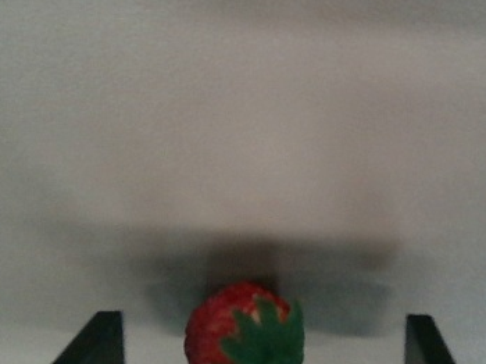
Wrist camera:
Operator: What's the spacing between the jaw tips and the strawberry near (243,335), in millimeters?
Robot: 29mm
